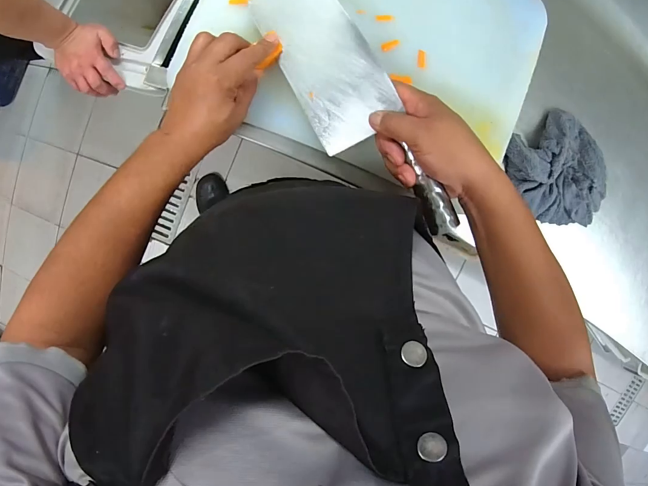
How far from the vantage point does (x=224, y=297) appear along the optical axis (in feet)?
0.67

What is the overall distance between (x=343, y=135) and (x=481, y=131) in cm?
17.4

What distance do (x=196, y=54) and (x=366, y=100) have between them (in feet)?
0.56

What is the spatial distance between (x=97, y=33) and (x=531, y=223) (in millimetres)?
669

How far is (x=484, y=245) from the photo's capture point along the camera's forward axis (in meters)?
0.33

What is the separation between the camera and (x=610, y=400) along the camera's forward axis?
1489mm

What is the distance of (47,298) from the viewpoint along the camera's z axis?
23.5 centimetres

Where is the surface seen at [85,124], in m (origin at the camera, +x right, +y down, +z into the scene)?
(-0.829, -0.450, 1.084)

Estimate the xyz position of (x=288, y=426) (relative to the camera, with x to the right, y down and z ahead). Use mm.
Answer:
(-16, 86, 160)

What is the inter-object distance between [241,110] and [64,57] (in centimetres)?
42.9

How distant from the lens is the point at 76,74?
1.625 feet

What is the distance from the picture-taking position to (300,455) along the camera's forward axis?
0.496ft

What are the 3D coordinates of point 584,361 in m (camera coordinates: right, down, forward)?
(0.261, 0.106, 0.288)

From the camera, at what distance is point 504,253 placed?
30.8cm

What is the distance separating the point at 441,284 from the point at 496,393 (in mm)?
95

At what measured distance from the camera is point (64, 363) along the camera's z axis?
8.25 inches

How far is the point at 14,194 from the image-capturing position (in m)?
1.08

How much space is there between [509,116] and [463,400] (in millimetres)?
358
